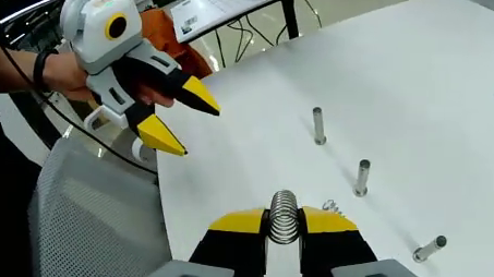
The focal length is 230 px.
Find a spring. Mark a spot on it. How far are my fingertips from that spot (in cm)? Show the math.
Where the fingertips would meet: pixel (285, 214), depth ≈ 12.5 cm
Spring: pixel (282, 211), depth ≈ 11.4 cm
Forward = object depth - fingertip depth = 11.4 - 12.5 = -1.1 cm
Right of the fingertips ≈ -0.2 cm
Down from the fingertips ≈ -0.8 cm
Straight-line distance = √(forward² + right² + down²) = √((-1.1)² + (-0.2)² + (-0.8)²) = 1.4 cm
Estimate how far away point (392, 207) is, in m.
0.22
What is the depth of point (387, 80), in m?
0.38
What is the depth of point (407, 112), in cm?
31.5
